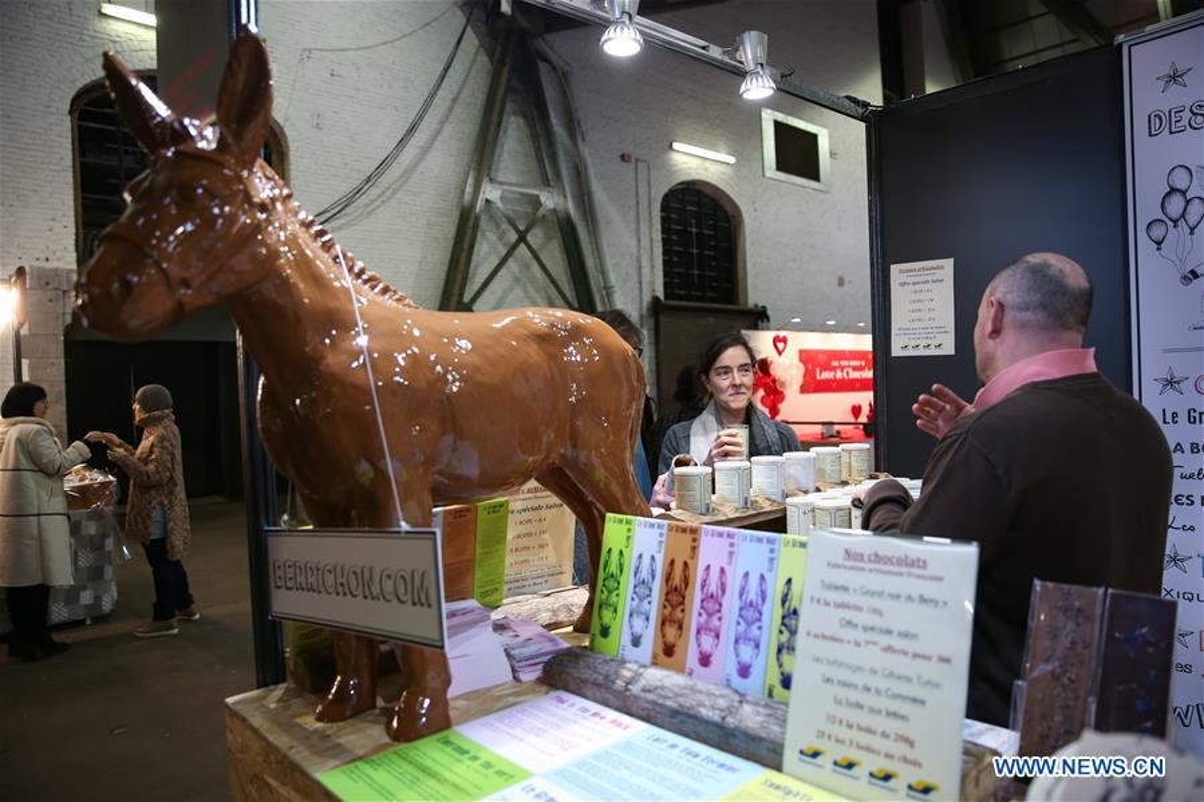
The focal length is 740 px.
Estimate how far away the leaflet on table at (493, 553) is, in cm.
141.3
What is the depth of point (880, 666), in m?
0.776
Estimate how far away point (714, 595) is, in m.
1.024
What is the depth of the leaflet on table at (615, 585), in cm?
115.7
